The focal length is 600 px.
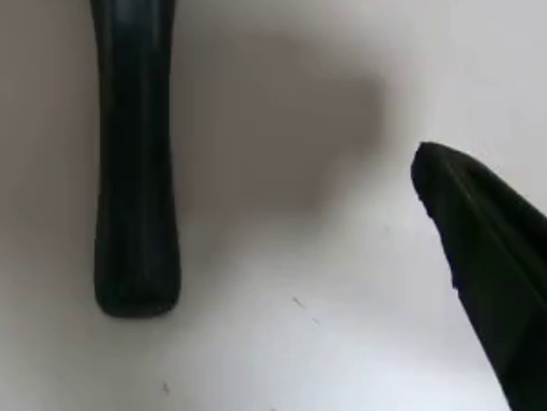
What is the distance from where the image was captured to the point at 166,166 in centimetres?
14.4

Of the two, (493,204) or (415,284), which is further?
(415,284)

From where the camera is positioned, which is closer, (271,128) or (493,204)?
(493,204)

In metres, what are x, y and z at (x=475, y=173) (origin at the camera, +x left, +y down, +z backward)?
(-0.036, -0.006, -0.117)

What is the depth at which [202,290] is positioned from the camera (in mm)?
165

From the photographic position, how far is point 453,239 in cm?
11.9

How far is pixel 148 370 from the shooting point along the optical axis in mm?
166

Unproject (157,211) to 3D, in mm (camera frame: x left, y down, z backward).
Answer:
(29, 2, -144)

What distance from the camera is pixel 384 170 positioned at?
0.548 ft

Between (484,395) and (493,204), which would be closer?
(493,204)

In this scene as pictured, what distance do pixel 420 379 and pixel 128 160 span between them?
10.6 cm

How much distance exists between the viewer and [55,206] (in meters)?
0.152

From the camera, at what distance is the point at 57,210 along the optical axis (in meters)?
0.152

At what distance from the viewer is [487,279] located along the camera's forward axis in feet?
0.354

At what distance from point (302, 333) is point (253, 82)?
0.071 m

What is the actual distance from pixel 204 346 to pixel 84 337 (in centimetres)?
3.4

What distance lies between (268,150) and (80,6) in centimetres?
6.2

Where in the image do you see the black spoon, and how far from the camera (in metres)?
[137, 119], 0.136 metres
